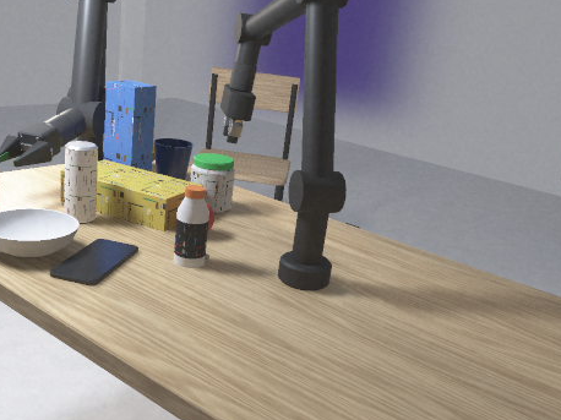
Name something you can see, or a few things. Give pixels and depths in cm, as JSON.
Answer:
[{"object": "cup", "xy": [173, 157], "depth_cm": 130.5}, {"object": "phone", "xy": [94, 262], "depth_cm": 90.4}, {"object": "can", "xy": [81, 180], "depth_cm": 103.7}, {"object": "bowl", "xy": [28, 229], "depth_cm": 97.7}]

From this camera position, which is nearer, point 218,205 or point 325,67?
point 325,67

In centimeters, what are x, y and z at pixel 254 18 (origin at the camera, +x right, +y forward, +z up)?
(-5.1, 121.3, 36.5)

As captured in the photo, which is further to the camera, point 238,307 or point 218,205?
point 218,205

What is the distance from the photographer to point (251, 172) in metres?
2.760

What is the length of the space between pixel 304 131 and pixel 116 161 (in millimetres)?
505

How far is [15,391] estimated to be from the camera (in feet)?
5.961

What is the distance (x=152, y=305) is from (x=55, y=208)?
1.325 ft

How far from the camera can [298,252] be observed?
0.927 meters

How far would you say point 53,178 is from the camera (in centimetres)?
129.3

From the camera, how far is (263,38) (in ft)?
4.281

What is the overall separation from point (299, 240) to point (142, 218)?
0.319m

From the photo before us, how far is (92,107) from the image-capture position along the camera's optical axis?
1239 mm

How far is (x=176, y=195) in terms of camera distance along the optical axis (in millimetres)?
1091

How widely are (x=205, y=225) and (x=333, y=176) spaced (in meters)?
0.205

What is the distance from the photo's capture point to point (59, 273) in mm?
855

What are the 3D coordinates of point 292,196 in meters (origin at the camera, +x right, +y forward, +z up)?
(0.017, 0.919, 0.020)
